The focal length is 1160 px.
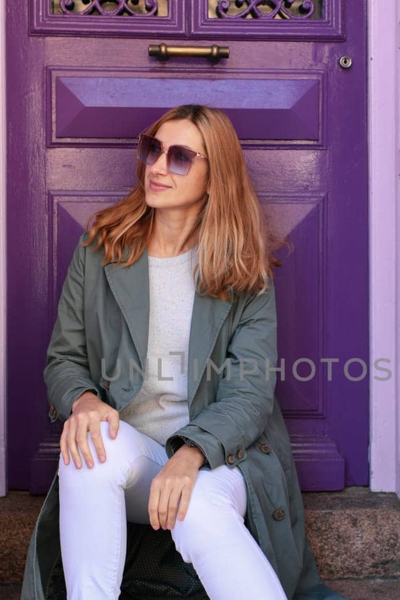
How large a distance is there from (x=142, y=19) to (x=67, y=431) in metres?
1.29

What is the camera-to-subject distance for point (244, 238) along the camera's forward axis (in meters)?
2.81

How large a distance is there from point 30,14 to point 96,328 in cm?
97

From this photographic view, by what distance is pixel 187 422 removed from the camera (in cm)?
278

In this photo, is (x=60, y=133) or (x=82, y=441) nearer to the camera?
(x=82, y=441)

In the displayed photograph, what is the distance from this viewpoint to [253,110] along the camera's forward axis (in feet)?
10.6

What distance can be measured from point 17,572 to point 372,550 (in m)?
0.97

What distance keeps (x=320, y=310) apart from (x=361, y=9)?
0.85m

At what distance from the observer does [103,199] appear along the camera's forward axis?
3.27 meters

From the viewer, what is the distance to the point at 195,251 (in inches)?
112

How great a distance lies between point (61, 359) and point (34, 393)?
526 mm

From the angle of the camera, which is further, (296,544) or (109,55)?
(109,55)

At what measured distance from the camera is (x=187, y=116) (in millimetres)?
2840

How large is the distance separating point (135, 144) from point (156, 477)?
1.15m

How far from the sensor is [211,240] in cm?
276

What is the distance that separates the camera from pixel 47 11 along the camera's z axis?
3.23m

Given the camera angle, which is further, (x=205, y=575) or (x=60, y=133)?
(x=60, y=133)

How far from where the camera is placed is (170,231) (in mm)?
2881

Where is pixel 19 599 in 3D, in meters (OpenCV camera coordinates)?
(-0.48, 0.79, 3.03)

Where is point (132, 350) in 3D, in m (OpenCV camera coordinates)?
(-0.16, 0.12, 2.74)

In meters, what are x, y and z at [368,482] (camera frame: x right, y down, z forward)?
(0.49, 0.53, 3.34)
